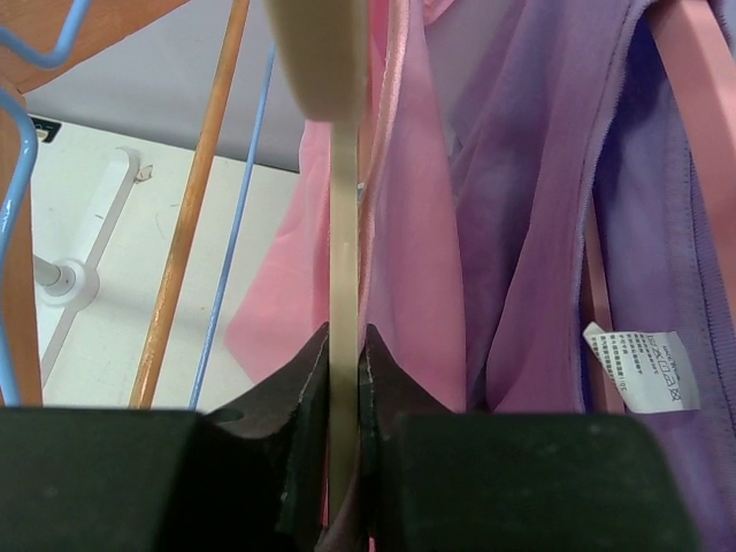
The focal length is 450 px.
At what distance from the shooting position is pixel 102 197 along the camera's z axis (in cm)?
55.6

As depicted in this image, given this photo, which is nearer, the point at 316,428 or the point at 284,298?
the point at 316,428

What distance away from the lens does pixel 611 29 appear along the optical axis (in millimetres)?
154

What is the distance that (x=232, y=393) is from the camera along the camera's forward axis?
1.570 feet

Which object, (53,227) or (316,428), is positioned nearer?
(316,428)

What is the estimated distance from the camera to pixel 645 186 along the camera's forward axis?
15.0cm

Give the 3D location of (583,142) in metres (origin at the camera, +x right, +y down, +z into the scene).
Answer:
(0.085, -0.056, 0.177)

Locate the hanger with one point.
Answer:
(344, 230)

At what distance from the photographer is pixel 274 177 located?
1.863 feet

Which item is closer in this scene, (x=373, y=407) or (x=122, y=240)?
(x=373, y=407)

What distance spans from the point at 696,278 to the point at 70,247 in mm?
624

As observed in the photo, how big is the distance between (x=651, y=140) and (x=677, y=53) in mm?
28

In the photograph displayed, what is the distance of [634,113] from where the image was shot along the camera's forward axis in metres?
0.153

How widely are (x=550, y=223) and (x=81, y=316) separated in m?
0.525

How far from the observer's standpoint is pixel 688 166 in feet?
0.434

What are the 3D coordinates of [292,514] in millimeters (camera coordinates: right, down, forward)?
(-12, 36, 69)

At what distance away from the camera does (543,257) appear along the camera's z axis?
9.12 inches

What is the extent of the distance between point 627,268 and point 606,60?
0.074 m
